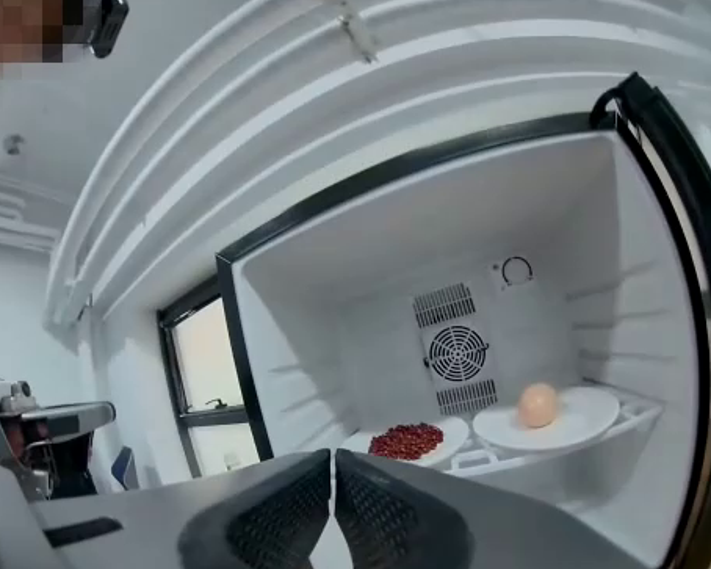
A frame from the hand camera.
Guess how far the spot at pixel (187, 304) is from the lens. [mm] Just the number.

1413

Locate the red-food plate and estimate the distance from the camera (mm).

(411, 442), 219 mm

